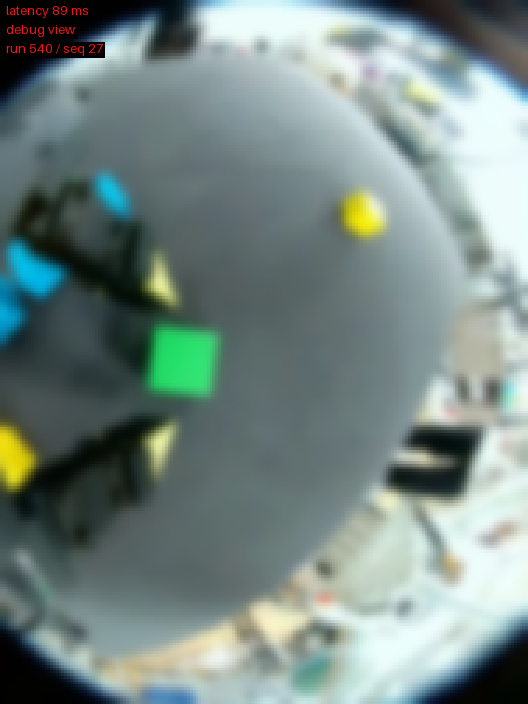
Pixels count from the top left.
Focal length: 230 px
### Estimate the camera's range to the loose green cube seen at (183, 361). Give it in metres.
0.103 m

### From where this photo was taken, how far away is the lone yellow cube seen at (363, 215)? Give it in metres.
0.160 m

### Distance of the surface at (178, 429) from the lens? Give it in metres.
0.131 m

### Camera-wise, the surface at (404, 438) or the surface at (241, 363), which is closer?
the surface at (241, 363)

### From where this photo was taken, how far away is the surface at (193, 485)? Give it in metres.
0.135 m

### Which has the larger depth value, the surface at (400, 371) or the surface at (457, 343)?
the surface at (457, 343)

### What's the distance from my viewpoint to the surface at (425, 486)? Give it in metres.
0.745 m

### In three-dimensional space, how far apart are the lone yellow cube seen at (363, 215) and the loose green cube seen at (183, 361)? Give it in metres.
0.192 m

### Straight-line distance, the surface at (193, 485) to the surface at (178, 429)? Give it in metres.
0.042 m

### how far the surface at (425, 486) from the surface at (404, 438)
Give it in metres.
0.914 m

